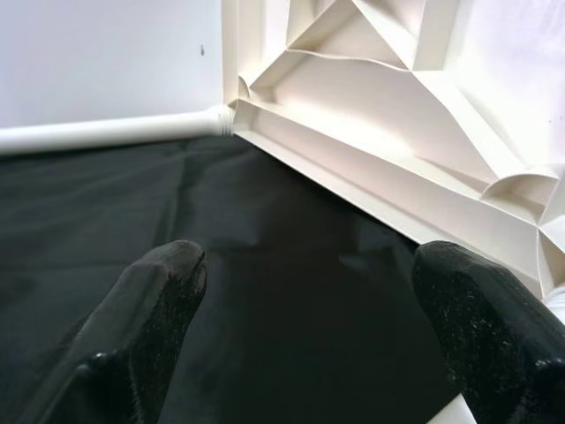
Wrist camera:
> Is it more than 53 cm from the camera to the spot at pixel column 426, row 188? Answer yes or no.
No
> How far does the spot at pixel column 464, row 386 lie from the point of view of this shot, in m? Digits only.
0.076
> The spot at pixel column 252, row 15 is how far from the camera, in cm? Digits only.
46.2
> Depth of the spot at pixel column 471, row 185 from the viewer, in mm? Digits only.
266
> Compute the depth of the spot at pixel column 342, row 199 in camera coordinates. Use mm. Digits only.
384
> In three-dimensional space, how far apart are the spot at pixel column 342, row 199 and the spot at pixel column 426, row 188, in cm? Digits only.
10.2
